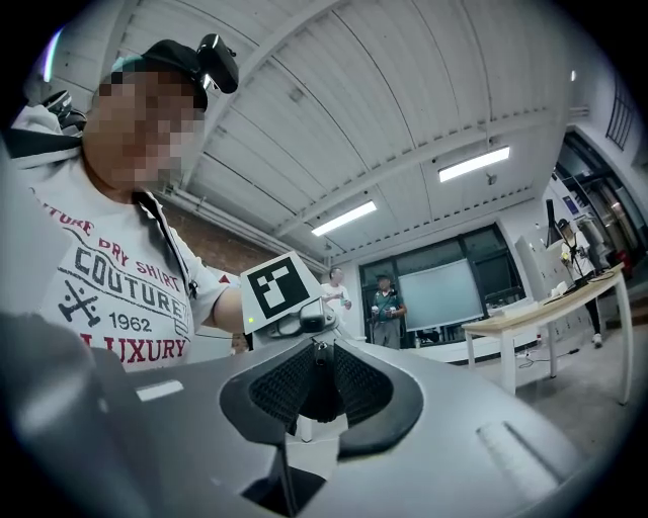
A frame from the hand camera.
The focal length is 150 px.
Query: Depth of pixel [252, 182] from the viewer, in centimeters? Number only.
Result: 212.9
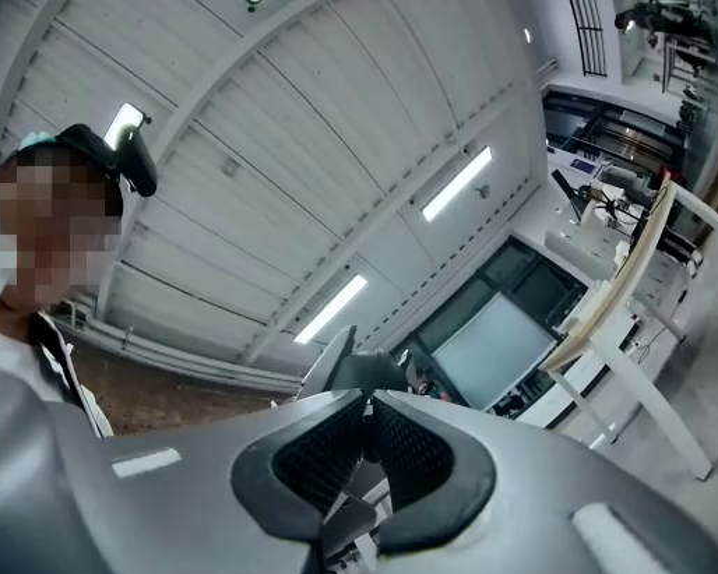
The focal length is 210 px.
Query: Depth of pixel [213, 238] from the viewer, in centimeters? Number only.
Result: 179.4
